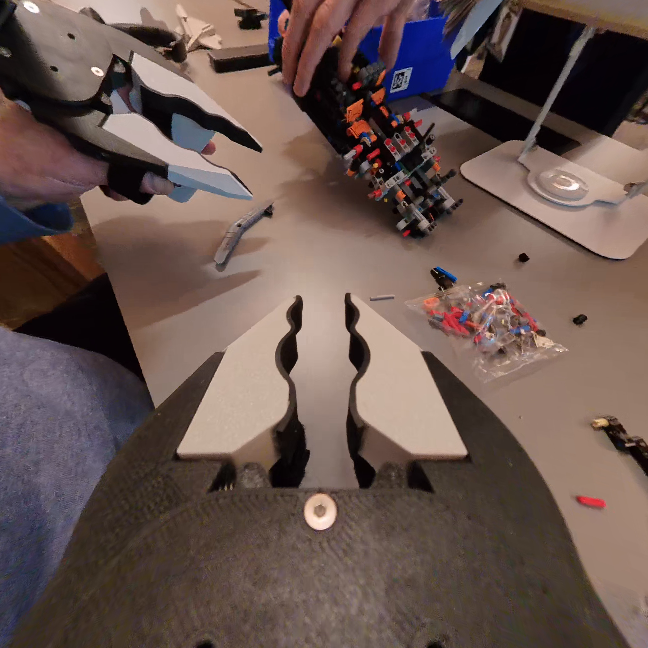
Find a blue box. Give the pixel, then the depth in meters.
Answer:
[413,52], 0.443 meters

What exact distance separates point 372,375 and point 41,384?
0.197 m

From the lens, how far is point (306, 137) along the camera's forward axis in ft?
1.370

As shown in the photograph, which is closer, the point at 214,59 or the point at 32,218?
the point at 32,218

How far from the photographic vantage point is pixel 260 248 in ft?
0.956

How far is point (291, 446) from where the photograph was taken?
0.186 meters

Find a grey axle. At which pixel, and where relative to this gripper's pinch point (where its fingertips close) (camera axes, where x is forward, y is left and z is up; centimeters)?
(382,298), offset (10.8, -5.5, 1.0)

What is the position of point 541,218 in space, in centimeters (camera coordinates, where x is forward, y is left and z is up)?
(33.1, -26.5, 12.9)

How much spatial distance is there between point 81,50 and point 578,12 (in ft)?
1.351

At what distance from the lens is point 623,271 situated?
294 millimetres

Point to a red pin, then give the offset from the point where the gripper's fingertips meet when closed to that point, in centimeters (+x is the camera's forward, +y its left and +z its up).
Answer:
(591, 501), offset (2.3, -17.2, -13.0)

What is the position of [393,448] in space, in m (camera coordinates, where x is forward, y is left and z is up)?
(0.065, -0.017, -0.030)

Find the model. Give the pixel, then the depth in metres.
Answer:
(385, 147), 0.281 metres

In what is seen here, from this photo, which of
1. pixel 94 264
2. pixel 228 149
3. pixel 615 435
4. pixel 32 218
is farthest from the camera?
pixel 94 264

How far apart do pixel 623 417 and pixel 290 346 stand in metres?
0.274

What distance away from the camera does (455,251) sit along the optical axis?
0.985 ft

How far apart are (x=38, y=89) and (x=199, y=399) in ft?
0.734

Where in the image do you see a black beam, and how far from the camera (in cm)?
[624,441], 19.2 cm

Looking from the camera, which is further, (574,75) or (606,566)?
(574,75)

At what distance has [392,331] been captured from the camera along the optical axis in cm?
10.4

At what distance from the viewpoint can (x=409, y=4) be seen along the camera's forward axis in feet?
0.793

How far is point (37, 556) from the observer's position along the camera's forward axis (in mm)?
116
